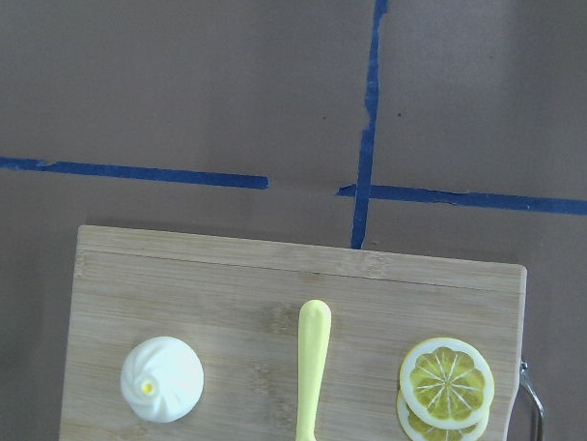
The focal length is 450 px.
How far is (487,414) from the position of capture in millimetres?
288

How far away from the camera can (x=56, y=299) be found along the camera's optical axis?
37.3 centimetres

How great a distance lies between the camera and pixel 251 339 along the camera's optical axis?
32.3 cm

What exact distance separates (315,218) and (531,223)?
0.150 m

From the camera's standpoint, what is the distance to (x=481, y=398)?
287 millimetres

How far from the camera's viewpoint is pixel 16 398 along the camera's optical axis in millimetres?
375

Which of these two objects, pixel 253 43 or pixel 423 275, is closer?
pixel 423 275

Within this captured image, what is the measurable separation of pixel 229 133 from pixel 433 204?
16.4 cm

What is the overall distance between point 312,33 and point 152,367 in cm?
26.9

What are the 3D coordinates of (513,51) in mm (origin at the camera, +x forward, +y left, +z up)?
(314, -154, 118)

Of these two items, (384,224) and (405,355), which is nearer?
(405,355)

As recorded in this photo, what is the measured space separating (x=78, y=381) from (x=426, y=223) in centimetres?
29.2

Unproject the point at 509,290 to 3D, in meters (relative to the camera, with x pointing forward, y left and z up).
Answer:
(0.294, -0.142, -0.046)

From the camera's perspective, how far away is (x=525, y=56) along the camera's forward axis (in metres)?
0.312

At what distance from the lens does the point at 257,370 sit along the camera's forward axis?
321 mm

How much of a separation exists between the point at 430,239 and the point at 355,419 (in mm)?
136

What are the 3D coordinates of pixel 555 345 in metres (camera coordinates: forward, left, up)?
(0.302, -0.178, -0.085)

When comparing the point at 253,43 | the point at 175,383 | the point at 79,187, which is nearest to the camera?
the point at 175,383

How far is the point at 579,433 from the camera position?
29.7 cm

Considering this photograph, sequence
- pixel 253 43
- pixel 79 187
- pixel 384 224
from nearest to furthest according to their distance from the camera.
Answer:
pixel 384 224, pixel 253 43, pixel 79 187

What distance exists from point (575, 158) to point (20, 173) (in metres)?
0.435

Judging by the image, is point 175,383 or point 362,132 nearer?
point 175,383

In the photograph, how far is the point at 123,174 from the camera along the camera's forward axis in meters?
0.366
